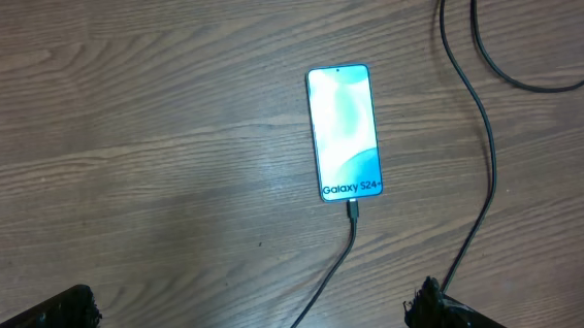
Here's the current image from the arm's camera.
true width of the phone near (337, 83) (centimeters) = 7.4
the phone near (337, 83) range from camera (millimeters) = 396
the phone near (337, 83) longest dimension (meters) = 0.158
